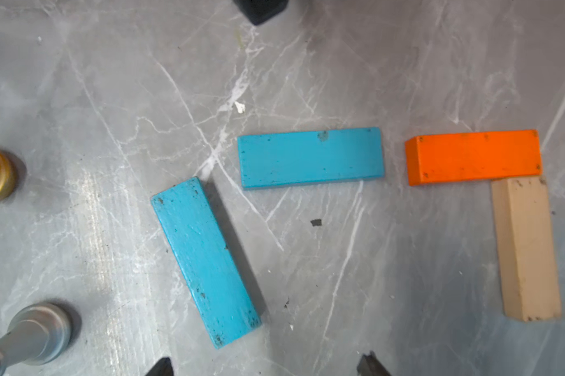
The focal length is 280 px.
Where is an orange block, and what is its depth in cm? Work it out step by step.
Location: (474, 156)
Opposite edges: (406, 161), (540, 151)
Span in the image = √((540 - 406)² + (161 - 151)²) = 134 px
Physical span ≈ 9.2 cm
Depth = focal length · physical span / span in the image = 280 · 9.2 / 134 = 19.2 cm
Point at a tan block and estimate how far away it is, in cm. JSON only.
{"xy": [525, 247], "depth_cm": 18.1}
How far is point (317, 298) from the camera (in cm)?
17.9
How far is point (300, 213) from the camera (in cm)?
18.1
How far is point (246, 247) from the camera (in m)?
0.177
